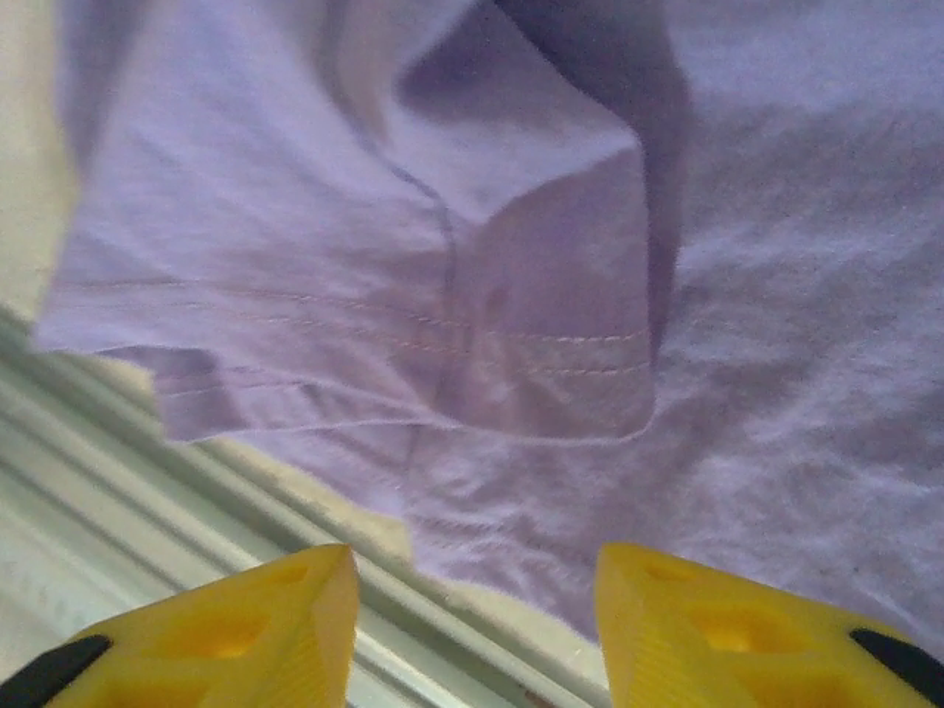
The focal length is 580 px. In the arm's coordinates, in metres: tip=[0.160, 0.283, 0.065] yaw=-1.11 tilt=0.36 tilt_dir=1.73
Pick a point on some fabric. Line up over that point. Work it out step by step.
Fabric: at (785, 465)
Going straight down, the gripper lands at: (548, 427)
Error right in the image ≈ 0.051 m
Error up in the image ≈ 0.000 m
Image right, in the arm's axes = (cos(yaw), sin(yaw)) = (cos(-1.11), sin(-1.11)) = (0.445, -0.896)
Image up, in the arm's axes = (-sin(yaw), cos(yaw)) = (0.896, 0.445)
Move = error right · image right + error up · image up = 0.051 · (0.445, -0.896) + 0.000 · (0.896, 0.445) = (0.023, -0.046) m
Target = tip + move = (0.160, 0.283) + (0.023, -0.046) = (0.183, 0.237) m
Distance to move = √(0.023² + (-0.046)²) = 0.051 m
Lined up to begin with (within 0.02 m)? 0.051 ≥ 0.02, so no
